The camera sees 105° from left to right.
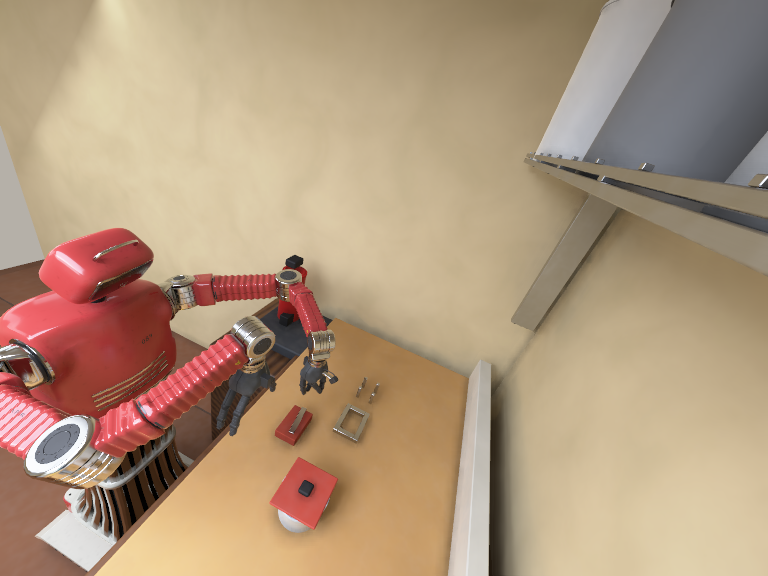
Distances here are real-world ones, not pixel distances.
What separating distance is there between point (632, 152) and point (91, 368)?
1226 mm

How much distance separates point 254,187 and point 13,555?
1.888 metres

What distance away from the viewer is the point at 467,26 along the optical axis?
1.059 metres

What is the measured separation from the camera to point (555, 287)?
1.205 meters

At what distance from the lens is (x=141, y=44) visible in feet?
4.870

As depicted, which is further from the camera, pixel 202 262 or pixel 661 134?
pixel 202 262

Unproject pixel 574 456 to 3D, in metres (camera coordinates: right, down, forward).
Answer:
(0.525, 0.464, 0.817)

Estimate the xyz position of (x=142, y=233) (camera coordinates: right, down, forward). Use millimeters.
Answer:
(-1667, -376, 2049)

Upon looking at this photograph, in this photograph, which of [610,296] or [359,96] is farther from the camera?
[359,96]

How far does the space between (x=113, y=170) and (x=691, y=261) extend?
2815 millimetres

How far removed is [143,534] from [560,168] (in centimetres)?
126.5

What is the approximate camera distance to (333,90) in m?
1.287

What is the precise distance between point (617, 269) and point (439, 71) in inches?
38.03

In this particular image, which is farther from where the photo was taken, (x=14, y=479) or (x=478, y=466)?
(x=14, y=479)

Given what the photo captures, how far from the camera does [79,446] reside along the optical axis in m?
0.478

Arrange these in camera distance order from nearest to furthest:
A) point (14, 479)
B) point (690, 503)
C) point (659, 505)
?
point (690, 503) < point (659, 505) < point (14, 479)

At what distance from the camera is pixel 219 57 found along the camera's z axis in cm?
138.6

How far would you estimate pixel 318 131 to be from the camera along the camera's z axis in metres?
1.379

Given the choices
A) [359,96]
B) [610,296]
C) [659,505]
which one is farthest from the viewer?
[359,96]

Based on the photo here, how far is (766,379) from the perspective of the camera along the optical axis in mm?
467

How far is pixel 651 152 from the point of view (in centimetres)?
38.4

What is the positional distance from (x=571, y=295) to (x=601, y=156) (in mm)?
945

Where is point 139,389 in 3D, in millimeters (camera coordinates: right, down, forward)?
(-752, 312, 913)
